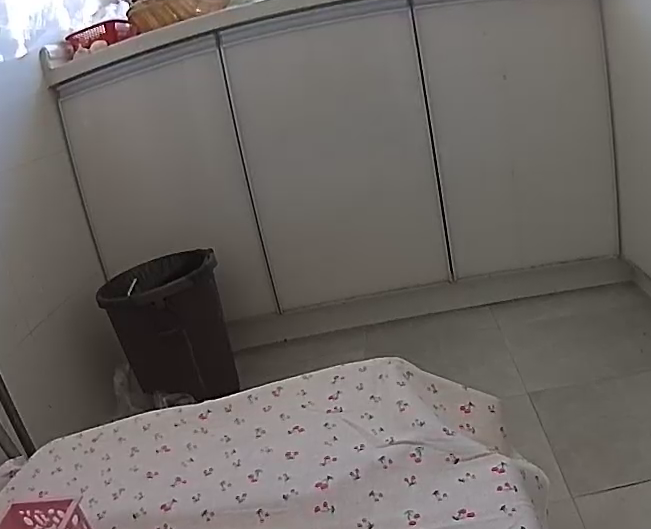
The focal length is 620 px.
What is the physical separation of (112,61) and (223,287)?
58.8cm

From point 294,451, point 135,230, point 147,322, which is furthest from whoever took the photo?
point 135,230

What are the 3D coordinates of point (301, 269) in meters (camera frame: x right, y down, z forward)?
(-0.055, 0.011, 1.410)

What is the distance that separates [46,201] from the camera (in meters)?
1.238

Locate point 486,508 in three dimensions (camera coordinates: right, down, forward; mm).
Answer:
(123, 189, 442)

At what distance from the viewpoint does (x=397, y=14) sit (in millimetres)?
1216

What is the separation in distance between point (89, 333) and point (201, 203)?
14.90 inches

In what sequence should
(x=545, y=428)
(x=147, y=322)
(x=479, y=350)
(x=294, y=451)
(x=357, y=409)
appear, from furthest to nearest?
(x=479, y=350) → (x=147, y=322) → (x=545, y=428) → (x=357, y=409) → (x=294, y=451)

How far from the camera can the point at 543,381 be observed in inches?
42.27

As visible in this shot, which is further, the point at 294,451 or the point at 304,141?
the point at 304,141

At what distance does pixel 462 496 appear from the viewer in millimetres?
464

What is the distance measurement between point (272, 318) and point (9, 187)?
0.681 meters

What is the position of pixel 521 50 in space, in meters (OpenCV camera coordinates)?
(0.394, -0.469, 1.214)

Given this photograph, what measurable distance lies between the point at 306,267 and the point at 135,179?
448 millimetres

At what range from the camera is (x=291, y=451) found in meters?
0.572

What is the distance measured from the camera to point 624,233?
130.2 cm

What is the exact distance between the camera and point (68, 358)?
47.28 inches

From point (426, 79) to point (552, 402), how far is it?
0.707 metres

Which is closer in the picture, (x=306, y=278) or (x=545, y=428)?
(x=545, y=428)

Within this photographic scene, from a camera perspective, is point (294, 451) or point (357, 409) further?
point (357, 409)

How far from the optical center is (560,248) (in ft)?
4.430

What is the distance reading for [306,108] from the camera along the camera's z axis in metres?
1.291

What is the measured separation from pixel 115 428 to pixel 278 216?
0.742m
